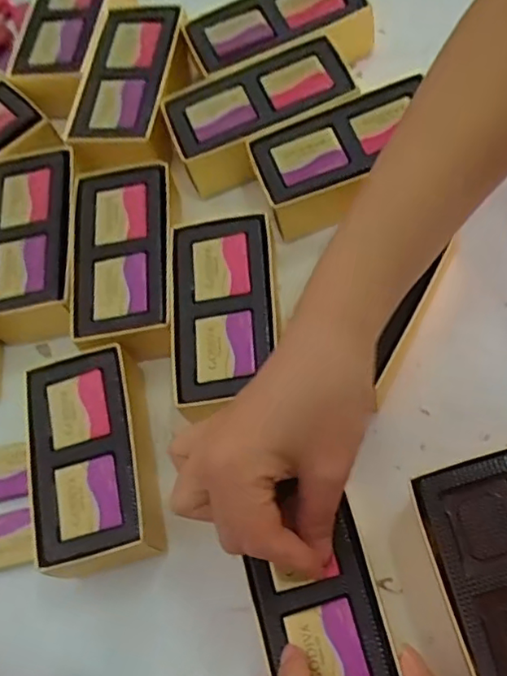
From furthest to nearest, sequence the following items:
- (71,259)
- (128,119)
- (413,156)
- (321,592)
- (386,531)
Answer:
1. (128,119)
2. (71,259)
3. (413,156)
4. (386,531)
5. (321,592)

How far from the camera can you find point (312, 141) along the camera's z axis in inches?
15.05

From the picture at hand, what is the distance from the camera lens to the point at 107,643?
0.290 metres

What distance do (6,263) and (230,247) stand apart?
0.450 feet

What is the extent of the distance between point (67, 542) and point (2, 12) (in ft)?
1.439

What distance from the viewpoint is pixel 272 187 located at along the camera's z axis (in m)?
0.369

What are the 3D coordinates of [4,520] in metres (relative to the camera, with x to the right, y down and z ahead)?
(-0.136, 0.103, 0.330)

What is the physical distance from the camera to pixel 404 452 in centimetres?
29.8

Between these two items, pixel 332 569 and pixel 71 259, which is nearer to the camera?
pixel 332 569

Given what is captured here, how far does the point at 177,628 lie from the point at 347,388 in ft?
0.512

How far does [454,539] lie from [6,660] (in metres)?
0.241

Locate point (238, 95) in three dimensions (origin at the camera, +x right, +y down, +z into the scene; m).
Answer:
(-0.005, -0.142, 0.416)

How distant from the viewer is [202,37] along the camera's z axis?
44.4cm

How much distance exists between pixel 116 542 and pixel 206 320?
5.00 inches

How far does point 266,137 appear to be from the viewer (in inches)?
15.39

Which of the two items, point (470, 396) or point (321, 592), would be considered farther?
point (470, 396)

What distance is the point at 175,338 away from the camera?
33.5 cm

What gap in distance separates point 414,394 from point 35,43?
351 millimetres

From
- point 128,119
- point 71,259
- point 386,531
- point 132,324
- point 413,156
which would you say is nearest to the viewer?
point 386,531

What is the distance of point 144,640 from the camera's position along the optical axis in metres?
0.286

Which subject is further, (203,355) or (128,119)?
(128,119)

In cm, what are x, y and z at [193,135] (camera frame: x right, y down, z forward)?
(-3.2, -11.5, 40.6)

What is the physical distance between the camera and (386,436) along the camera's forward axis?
304 mm
